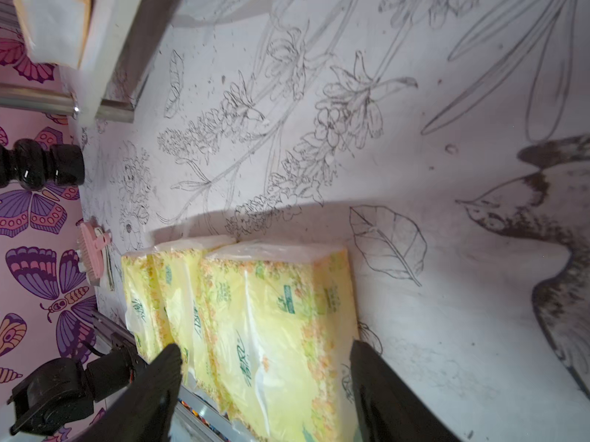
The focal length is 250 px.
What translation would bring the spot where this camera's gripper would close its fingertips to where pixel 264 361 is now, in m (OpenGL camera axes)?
(-0.008, -0.030, -0.054)

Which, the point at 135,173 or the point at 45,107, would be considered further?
the point at 135,173

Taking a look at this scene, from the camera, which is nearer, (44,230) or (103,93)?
(103,93)

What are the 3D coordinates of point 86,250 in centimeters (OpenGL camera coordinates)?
(-47.9, -6.3, -51.8)

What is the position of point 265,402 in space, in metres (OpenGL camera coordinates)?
(-0.019, -0.105, -0.155)

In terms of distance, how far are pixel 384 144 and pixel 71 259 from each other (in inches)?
32.28

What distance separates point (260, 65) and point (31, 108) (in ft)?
0.914

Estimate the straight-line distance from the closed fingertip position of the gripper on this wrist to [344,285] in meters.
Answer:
0.064

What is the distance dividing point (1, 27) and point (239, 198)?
875mm

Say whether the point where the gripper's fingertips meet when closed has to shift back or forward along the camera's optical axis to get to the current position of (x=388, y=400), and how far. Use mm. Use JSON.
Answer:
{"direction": "back", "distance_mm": 22}

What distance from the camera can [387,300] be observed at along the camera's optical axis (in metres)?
0.146

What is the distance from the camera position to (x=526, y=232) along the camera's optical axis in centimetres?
11.0

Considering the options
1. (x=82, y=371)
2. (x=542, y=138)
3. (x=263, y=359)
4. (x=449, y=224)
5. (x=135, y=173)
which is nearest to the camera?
(x=542, y=138)

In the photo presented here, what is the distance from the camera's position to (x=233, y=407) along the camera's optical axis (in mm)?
188

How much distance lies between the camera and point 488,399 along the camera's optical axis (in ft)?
0.409

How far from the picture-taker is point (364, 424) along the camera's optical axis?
3.52 inches

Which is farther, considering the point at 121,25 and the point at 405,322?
the point at 121,25

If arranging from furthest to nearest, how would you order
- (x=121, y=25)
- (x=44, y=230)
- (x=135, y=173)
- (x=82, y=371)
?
(x=44, y=230)
(x=82, y=371)
(x=135, y=173)
(x=121, y=25)

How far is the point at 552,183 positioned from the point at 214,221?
220mm

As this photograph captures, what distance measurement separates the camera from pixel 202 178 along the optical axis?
239 millimetres

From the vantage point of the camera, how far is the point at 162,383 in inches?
2.95

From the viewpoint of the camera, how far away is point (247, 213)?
0.206m

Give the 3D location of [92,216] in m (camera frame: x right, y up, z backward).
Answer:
(-0.472, 0.011, -0.526)

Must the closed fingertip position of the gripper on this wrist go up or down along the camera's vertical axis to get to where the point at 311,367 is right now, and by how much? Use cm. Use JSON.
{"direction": "down", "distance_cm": 2.1}

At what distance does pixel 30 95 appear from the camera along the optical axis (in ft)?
0.785

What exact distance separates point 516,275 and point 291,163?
0.407 ft

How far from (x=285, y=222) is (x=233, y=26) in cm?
15.0
